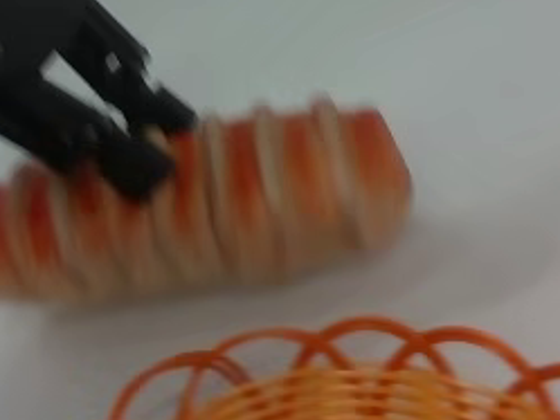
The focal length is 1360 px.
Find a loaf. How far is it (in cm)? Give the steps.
Location: (192, 203)
Opposite edges: (169, 139), (199, 291)
Span in pixels = √((199 − 169)² + (291 − 139)²) = 155 px
True span ≈ 4.9 cm
Distance from the camera = focal length × true span ÷ span in pixels = 1360 × 4.9 ÷ 155 = 43.0 cm
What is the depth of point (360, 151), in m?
0.419
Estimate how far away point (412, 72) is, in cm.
55.0
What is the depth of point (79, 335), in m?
0.458
